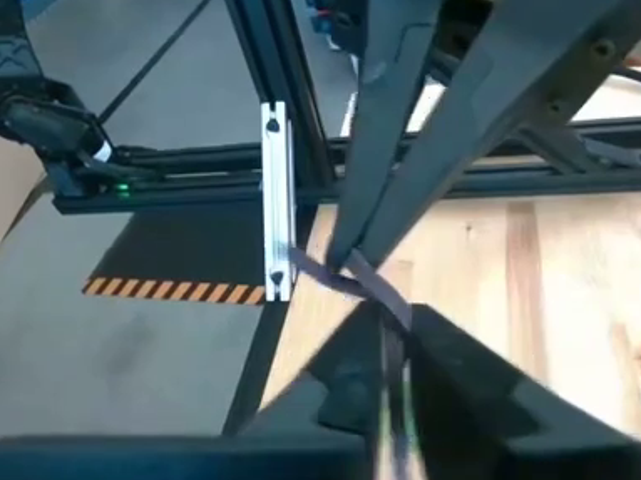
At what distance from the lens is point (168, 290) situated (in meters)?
1.666

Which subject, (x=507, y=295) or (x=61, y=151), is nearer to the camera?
(x=507, y=295)

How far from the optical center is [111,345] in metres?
1.569

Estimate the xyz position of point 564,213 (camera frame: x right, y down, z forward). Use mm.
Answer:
(190, -21, 413)

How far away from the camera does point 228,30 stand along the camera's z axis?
2981 mm

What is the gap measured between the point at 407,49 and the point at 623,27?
0.144 ft

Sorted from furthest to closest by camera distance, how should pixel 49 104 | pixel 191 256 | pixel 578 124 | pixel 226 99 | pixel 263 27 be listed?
pixel 226 99 → pixel 191 256 → pixel 49 104 → pixel 578 124 → pixel 263 27

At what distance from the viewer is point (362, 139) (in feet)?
0.367

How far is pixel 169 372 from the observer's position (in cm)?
144.7

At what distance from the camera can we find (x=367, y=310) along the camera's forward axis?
10.0 centimetres

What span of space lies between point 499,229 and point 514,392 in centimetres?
36.8

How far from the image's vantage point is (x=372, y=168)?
0.364 feet

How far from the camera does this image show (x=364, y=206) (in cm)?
11.0

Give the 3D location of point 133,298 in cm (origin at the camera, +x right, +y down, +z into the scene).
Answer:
(-57.0, 17.8, 168.8)

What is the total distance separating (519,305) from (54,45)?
12.019ft

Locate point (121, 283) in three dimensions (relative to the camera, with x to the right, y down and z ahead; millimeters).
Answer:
(-624, 136, 1740)

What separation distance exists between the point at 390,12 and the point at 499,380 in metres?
0.080

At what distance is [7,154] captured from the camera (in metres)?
2.152

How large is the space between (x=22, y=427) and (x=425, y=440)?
1623mm

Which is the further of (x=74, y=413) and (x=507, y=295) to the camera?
(x=74, y=413)

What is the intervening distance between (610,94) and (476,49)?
463mm

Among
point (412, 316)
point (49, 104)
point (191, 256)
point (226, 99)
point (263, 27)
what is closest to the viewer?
point (412, 316)

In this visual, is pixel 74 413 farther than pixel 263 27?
Yes
